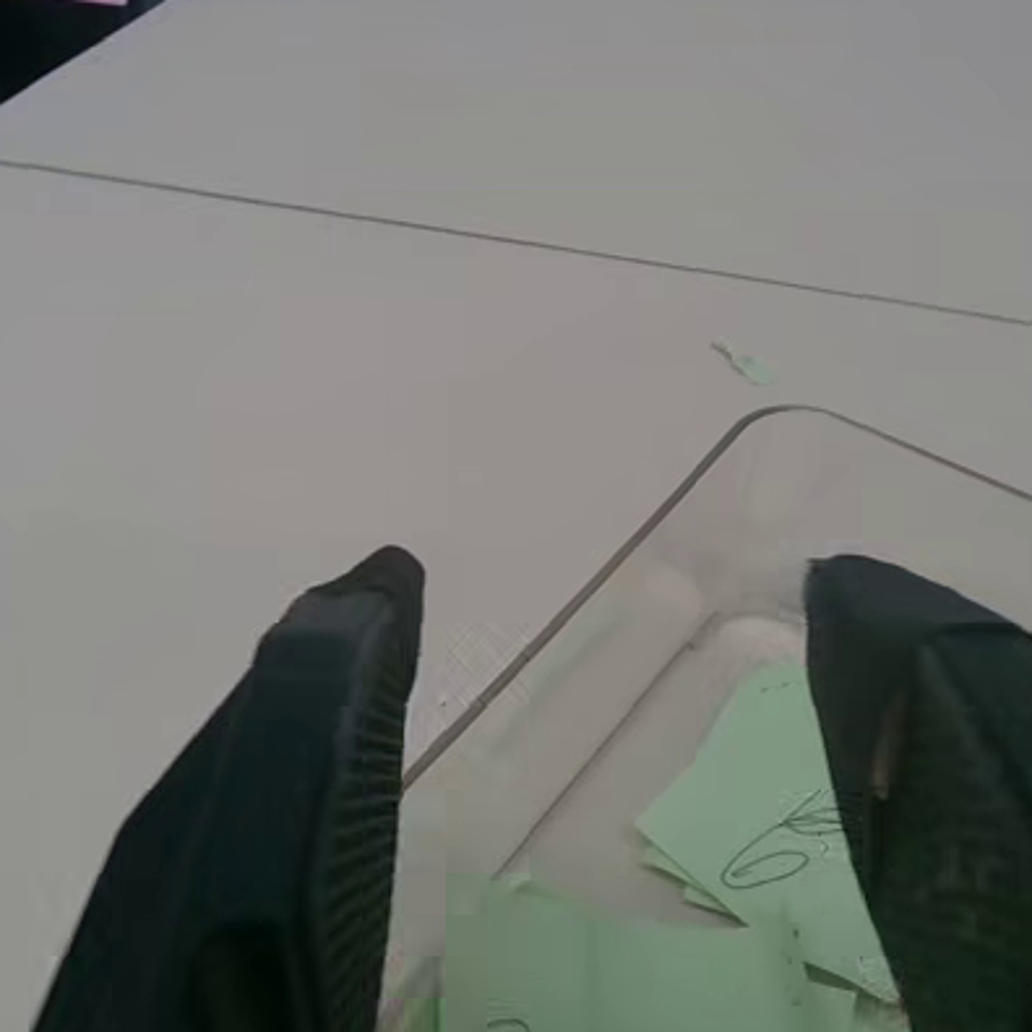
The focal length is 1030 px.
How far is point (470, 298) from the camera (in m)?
0.33
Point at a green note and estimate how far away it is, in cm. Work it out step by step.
Pixel: (577, 1012)
Edge pixels: (444, 1002), (851, 1017)
Apparent size = √((851 - 444)² + (1017 - 1002)²) = 407 px
Physical size ≈ 6.5 cm
Distance = focal length × physical size / apparent size = 1030 × 6.5 / 407 = 16.4 cm
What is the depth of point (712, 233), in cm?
35.0
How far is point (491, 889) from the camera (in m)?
0.18
